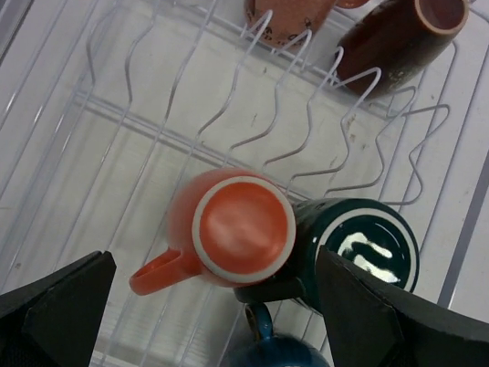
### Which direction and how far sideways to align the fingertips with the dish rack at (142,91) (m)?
0.066 m to the left to line up with the dish rack at (142,91).

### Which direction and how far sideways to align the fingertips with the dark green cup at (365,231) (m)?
0.092 m to the right to line up with the dark green cup at (365,231).

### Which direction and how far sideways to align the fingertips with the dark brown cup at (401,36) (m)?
0.129 m to the right to line up with the dark brown cup at (401,36).

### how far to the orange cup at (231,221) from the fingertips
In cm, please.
Looks like 4.5 cm.

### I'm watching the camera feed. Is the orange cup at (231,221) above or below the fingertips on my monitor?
In the picture, the orange cup at (231,221) is above the fingertips.

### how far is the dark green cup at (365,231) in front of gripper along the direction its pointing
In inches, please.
Something like 2.3 in.

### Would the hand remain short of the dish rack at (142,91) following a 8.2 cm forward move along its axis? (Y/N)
Y.

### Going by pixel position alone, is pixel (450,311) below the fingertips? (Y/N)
Y.

